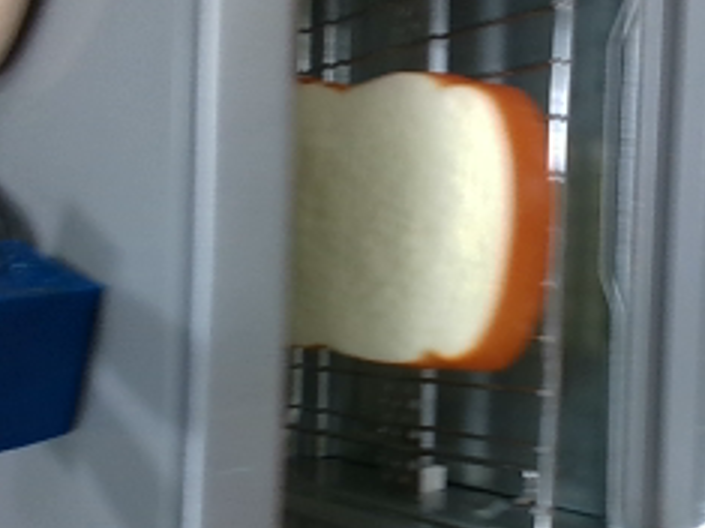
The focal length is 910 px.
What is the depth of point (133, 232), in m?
0.261
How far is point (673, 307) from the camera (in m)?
0.334
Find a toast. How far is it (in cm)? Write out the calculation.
Position in the image: (421, 223)
Opposite edges: (421, 73), (421, 367)
Span in pixels = 367 - 73 = 294 px
Physical span ≈ 10.0 cm
Depth = focal length * physical span / span in pixels = 910 * 10.0 / 294 = 31.0 cm
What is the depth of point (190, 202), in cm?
24.2
